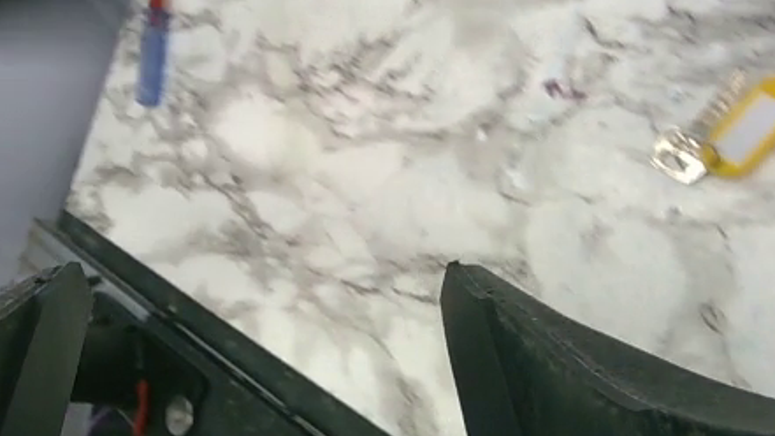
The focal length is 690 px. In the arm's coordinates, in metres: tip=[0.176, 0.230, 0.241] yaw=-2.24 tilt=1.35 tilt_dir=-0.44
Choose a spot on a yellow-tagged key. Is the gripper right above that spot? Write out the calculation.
Yellow-tagged key: pixel (770, 109)
Where the gripper would land: (656, 373)
Gap right in the image ≈ 0.068 m
Gap up in the image ≈ 0.100 m
Image right, in the arm's axes = (cos(yaw), sin(yaw)) = (cos(-2.24), sin(-2.24)) = (-0.620, -0.784)
Image up, in the arm's axes = (-sin(yaw), cos(yaw)) = (0.784, -0.620)
Move = gap right × image right + gap up × image up = 0.068 × (-0.620, -0.784) + 0.100 × (0.784, -0.620) = (0.036, -0.115) m
New position = tip + move = (0.176, 0.230) + (0.036, -0.115) = (0.212, 0.115) m
Distance to move = √(0.036² + (-0.115)²) = 0.121 m
Lined up (within 0.02 m)? 0.121 ≥ 0.02, so no
